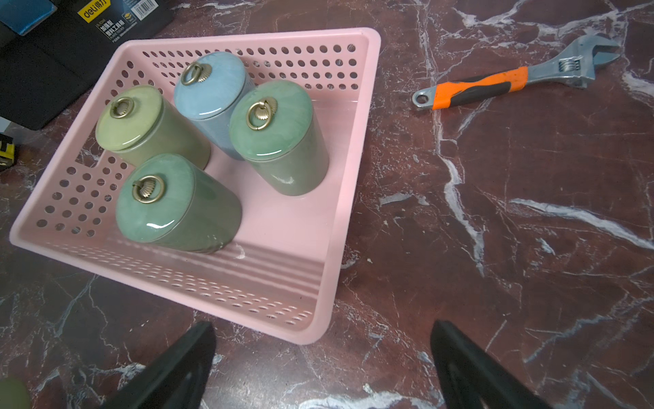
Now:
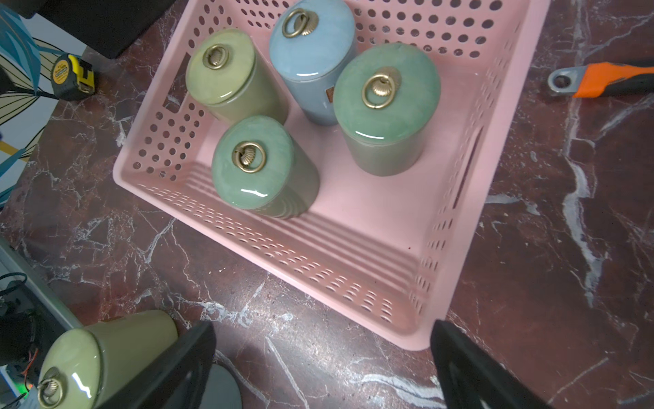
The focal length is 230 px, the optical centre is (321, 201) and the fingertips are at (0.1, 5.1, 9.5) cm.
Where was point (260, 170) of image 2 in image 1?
[159, 200]
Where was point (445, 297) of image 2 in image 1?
[331, 286]
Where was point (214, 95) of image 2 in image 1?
[122, 142]
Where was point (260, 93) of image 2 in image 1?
[172, 137]
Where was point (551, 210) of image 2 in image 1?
[436, 199]
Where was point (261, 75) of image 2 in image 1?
[173, 122]
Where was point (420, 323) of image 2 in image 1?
[314, 316]
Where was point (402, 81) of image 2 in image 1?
[278, 106]
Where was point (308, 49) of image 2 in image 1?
[204, 92]
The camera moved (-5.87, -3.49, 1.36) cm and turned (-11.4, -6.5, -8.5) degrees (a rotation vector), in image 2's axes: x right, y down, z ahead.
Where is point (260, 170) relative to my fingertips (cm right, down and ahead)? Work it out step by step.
In image 1: (159, 200)
Lens distortion: small
Without the rotation = (159, 200) rotated by (11.4, 6.5, 8.5) degrees = (196, 134)
Parallax in x = 196 - 260 = -64 px
Pixels from centre = 196 - 321 = -125 px
Depth = (focal length * move right - pixels from centre * move ahead) / parallax = (230 * (-5.87) - (-125) * 1.36) / (-64) = (-1350.1 - (-170)) / (-64) = -1180.1 / (-64) = 18.4 cm
Right of the camera ≈ -4.9 cm
Down from the camera ≈ -2.3 cm
From the fingertips = (right, down, depth) - fingertips = (-4.9, -2.3, 18.4) - (0.1, 5.1, 9.5) = (-5.0, -7.4, 8.9) cm
Between the fingers? no
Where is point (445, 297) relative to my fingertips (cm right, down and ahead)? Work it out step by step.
In image 1: (331, 286)
Lens distortion: small
Without the rotation = (331, 286) rotated by (11.4, 6.5, 8.5) degrees = (347, 240)
Parallax in x = 347 - 445 = -98 px
Pixels from centre = 347 - 321 = 26 px
Depth = (focal length * move right - pixels from centre * move ahead) / parallax = (230 * (-5.87) - 26 * 1.36) / (-98) = (-1350.1 - 35.36) / (-98) = -1385.46 / (-98) = 14.1 cm
Right of the camera ≈ 7.6 cm
Down from the camera ≈ 5.6 cm
From the fingertips = (right, down, depth) - fingertips = (7.6, 5.6, 14.1) - (0.1, 5.1, 9.5) = (7.5, 0.5, 4.6) cm
Between the fingers? no
